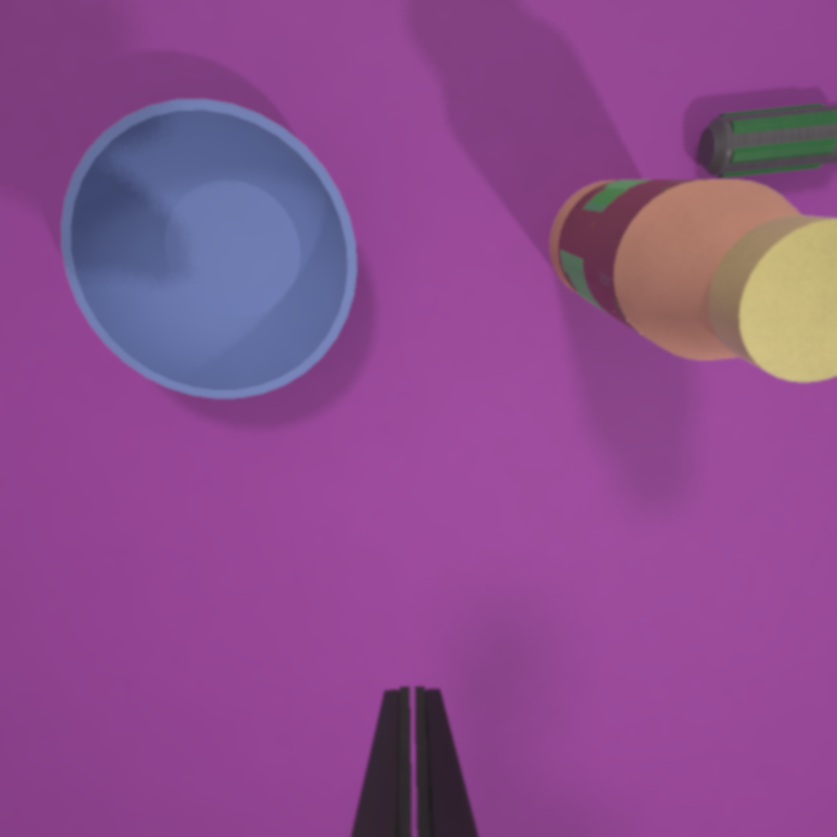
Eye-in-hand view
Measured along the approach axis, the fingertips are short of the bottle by 4 cm.
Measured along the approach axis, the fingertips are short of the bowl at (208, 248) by 15 cm.
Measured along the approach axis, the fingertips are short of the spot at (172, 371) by 13 cm.
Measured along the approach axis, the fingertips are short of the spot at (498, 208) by 15 cm.
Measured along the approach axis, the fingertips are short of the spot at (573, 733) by 16 cm.
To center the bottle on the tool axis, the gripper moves 6 cm to the right and 8 cm up.
